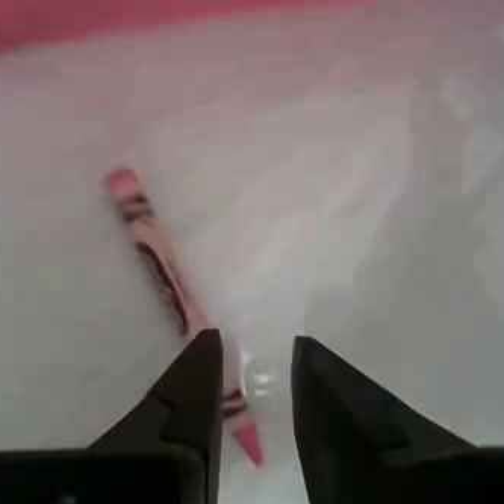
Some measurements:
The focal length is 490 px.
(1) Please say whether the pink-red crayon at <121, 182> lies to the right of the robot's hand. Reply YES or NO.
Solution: NO.
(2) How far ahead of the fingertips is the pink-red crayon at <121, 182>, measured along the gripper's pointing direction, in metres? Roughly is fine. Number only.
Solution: 0.06
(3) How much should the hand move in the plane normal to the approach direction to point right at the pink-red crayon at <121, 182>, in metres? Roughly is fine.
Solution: 0.04 left and 0.03 up
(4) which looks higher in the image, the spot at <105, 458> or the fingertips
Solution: The fingertips.
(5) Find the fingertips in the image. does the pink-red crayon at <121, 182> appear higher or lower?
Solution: Higher.
